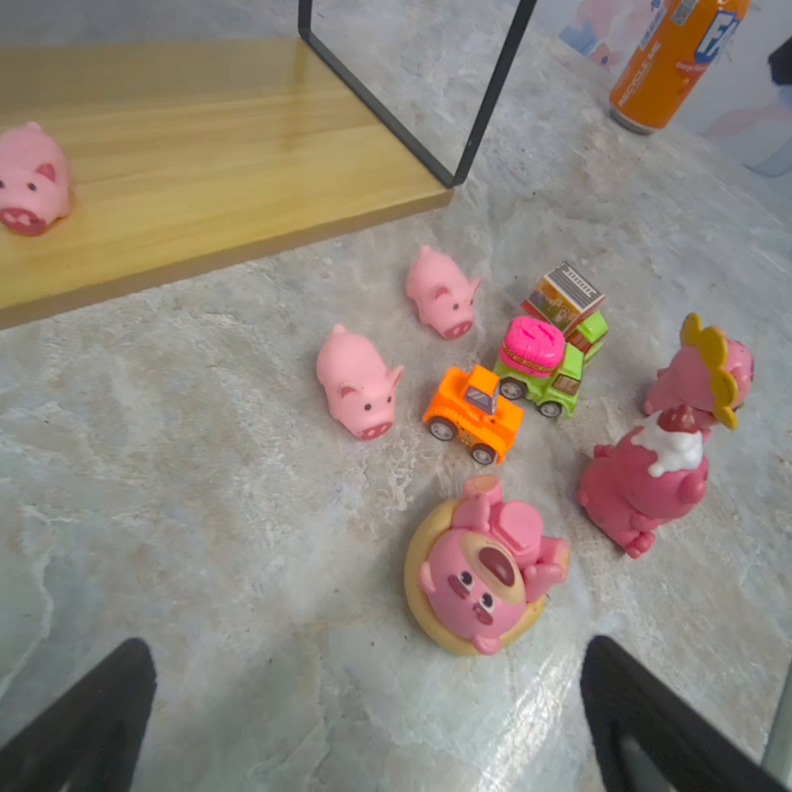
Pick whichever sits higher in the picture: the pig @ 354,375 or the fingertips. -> The pig @ 354,375
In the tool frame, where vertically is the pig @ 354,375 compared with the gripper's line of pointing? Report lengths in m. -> Up 0.012 m
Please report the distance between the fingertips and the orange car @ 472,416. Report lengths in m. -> 0.128 m
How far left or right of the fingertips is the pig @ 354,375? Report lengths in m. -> Left 0.004 m
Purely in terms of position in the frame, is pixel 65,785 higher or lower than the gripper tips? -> Lower
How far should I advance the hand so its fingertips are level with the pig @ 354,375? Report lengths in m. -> 0.116 m
